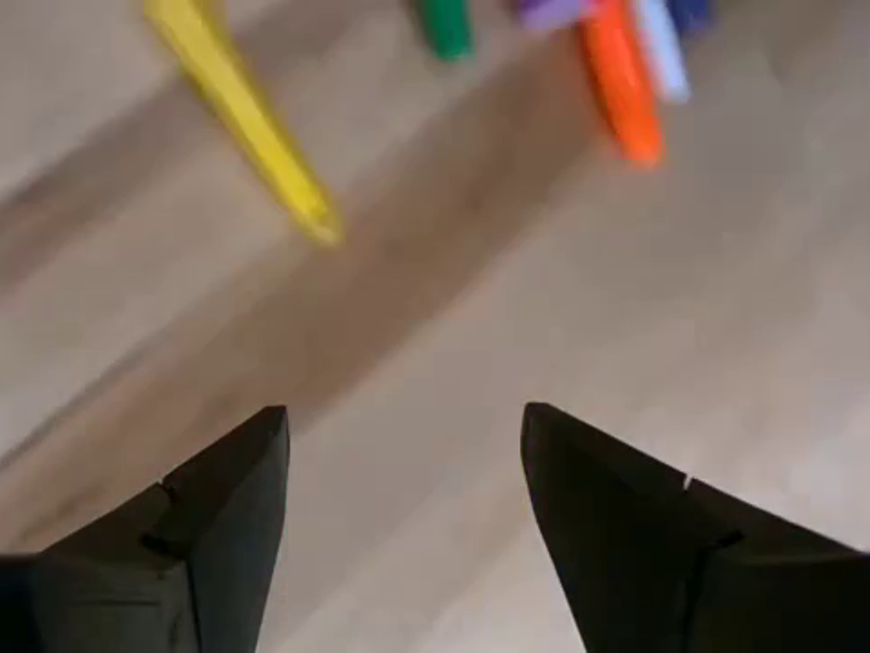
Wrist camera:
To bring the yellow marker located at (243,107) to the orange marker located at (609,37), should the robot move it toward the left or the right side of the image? right
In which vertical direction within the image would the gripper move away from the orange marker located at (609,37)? down
